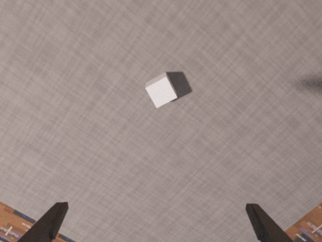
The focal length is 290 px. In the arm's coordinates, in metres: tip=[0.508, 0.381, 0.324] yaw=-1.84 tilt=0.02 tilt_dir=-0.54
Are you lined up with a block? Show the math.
Block: pixel (161, 89)
Spot straight below the gripper: (158, 89)
Error right in the image ≈ 0.004 m
Error up in the image ≈ 0.000 m
Image right, in the arm's axes = (cos(yaw), sin(yaw)) = (cos(-1.84), sin(-1.84)) = (-0.266, -0.964)
Image up, in the arm's axes = (-sin(yaw), cos(yaw)) = (0.964, -0.266)
Move = error right × image right + error up × image up = 0.004 × (-0.266, -0.964) + 0.000 × (0.964, -0.266) = (-0.001, -0.004) m
Target = tip + move = (0.508, 0.381) + (-0.001, -0.004) = (0.507, 0.377) m
Distance to move = √((-0.001)² + (-0.004)²) = 0.004 m
Lined up (within 0.02 m)? 0.004 < 0.02, so yes
